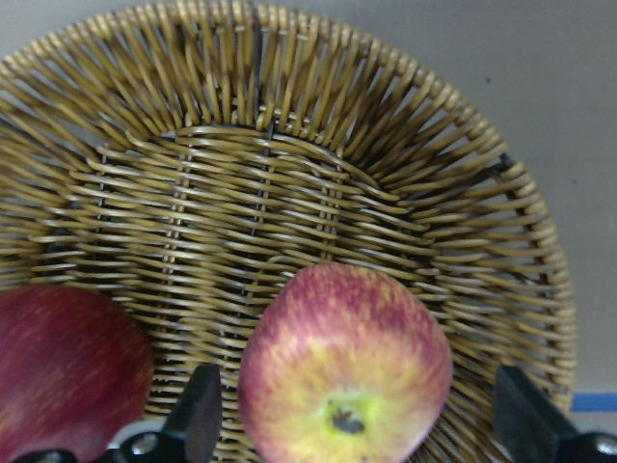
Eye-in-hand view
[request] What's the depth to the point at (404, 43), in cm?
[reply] 17.4
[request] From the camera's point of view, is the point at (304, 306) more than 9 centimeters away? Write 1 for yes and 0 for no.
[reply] 1
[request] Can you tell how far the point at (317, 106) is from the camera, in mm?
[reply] 162
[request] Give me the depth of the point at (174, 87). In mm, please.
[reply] 158
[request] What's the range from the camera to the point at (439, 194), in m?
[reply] 0.165
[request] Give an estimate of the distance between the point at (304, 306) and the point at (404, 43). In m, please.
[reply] 0.110
